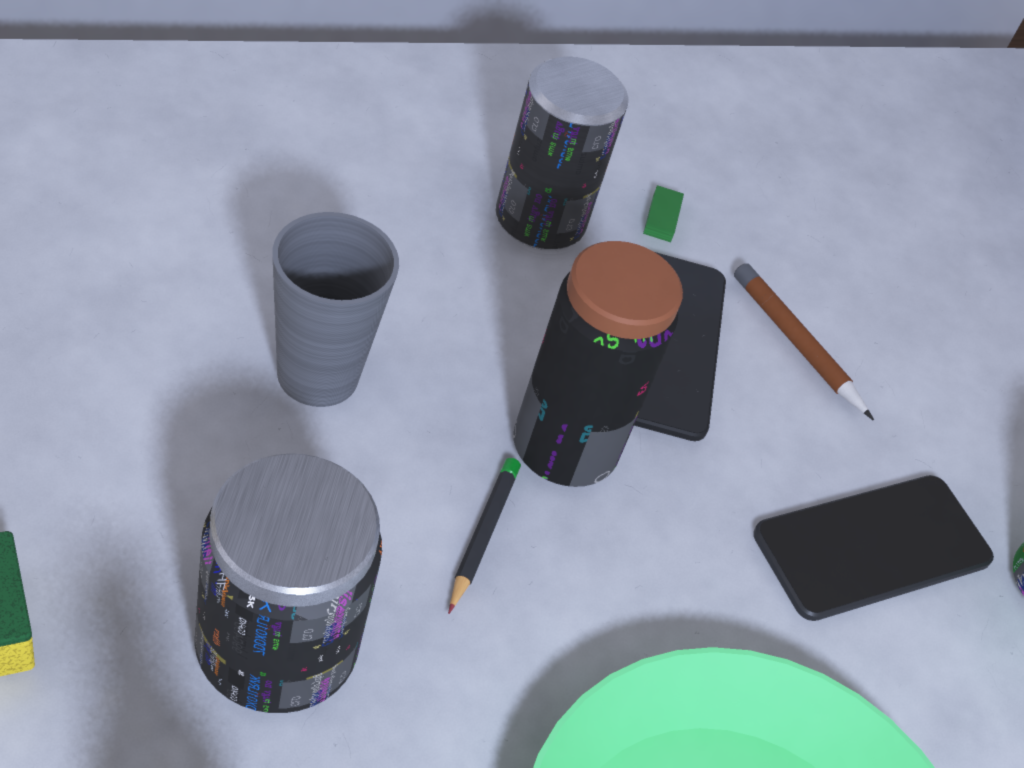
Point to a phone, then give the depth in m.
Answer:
(871,546), 0.905 m

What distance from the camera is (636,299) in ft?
2.600

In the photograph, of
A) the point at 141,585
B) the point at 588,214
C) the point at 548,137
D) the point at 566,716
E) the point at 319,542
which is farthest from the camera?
the point at 588,214

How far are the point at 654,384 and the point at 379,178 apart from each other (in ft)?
0.817

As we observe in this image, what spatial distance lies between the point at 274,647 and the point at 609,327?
0.792 ft

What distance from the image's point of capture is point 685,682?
79.2cm

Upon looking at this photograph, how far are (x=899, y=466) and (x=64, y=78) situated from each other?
0.632 meters

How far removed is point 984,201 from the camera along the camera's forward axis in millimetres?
1157

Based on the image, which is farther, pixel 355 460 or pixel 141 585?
pixel 355 460

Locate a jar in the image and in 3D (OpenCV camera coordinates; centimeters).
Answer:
(597, 362), at (4.7, -1.2, 80.4)

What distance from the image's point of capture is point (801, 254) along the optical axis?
3.525 feet

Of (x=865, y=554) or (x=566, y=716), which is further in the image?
(x=865, y=554)

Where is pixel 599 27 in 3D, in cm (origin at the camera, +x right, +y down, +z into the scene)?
(7.7, -31.2, 129.1)

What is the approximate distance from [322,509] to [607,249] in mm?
223

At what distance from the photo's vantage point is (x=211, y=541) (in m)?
0.693

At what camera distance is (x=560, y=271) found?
1.014 meters

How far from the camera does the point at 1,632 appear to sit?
725mm

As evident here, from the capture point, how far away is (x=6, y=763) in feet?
2.369

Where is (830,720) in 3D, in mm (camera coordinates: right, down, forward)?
(172, 182, 797)
